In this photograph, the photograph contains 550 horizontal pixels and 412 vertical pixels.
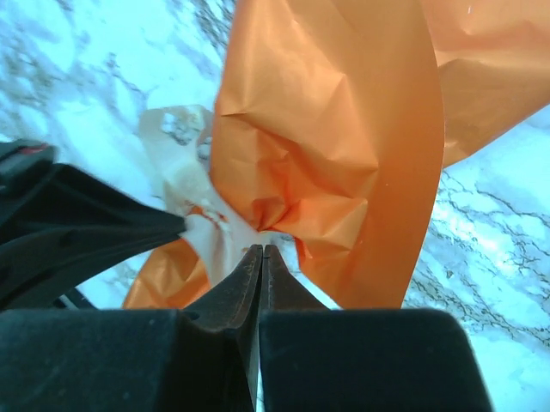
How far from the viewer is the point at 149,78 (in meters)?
0.316

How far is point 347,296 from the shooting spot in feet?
0.686

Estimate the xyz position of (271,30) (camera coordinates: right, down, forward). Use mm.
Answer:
(-3, -88, 167)

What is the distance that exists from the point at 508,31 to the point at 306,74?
4.30 inches

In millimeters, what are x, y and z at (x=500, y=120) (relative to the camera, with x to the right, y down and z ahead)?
(132, -52, 197)

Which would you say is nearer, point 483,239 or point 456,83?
point 456,83

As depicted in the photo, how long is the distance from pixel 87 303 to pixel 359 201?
0.320 metres

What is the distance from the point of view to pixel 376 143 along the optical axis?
185 mm

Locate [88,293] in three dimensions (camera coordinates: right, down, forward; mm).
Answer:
(-205, 93, 361)

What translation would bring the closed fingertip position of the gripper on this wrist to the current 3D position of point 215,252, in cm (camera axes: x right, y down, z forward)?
(-3.6, 1.1, 7.7)

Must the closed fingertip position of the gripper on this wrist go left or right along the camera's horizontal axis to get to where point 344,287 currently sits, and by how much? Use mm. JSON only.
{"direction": "right", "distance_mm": 49}

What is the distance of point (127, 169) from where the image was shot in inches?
13.11

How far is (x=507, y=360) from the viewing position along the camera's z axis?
0.912ft

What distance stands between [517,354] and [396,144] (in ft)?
0.750

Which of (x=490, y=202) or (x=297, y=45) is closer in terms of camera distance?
(x=297, y=45)

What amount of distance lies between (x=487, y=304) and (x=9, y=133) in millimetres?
496

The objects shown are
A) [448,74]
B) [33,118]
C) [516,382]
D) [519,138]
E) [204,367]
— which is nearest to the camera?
[204,367]

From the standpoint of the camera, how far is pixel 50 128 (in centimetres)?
34.7

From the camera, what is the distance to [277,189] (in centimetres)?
22.0

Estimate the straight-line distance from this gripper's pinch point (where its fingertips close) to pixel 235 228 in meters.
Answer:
0.084

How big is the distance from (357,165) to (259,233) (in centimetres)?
9.1

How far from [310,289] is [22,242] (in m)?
0.228

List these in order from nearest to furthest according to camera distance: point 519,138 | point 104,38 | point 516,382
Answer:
point 519,138
point 516,382
point 104,38

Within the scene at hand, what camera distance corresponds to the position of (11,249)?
0.123 m

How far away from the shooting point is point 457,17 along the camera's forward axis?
177 millimetres

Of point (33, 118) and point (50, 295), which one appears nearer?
point (50, 295)

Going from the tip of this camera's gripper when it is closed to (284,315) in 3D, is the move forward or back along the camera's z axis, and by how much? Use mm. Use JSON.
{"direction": "back", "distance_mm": 115}
